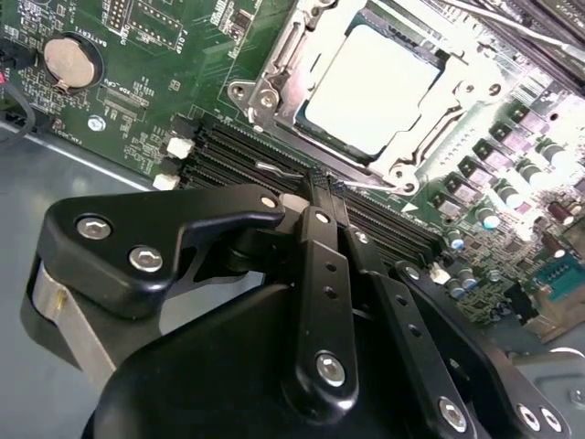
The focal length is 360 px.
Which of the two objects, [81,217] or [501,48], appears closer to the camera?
[81,217]

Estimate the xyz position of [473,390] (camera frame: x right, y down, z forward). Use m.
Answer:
(0.045, 0.042, 0.088)

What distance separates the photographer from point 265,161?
0.17 m

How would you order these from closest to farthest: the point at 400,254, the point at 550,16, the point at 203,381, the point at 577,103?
the point at 203,381
the point at 550,16
the point at 577,103
the point at 400,254

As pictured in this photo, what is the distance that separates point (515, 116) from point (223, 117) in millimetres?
129

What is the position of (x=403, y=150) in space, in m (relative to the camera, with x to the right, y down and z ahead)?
(0.051, -0.030, 0.164)

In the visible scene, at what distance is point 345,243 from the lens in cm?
11.9

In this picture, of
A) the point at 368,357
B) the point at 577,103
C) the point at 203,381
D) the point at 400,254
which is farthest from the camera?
the point at 400,254

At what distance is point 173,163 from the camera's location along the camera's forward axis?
0.523ft

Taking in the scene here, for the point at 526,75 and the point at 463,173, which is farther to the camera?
the point at 463,173

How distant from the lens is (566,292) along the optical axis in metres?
0.20

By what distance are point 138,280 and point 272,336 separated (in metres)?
0.03

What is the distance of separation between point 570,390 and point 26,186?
0.27 m

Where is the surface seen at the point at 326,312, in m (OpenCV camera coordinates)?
(0.007, 0.020, 0.076)

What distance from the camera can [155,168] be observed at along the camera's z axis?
0.594 ft

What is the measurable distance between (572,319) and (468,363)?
0.15 metres

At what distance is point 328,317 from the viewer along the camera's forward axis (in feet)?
0.24

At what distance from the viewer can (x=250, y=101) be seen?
0.16m

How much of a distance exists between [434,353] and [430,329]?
0.02 m

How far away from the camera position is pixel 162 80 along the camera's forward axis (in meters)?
0.16

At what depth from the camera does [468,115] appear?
0.16 metres

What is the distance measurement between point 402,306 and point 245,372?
0.04 m
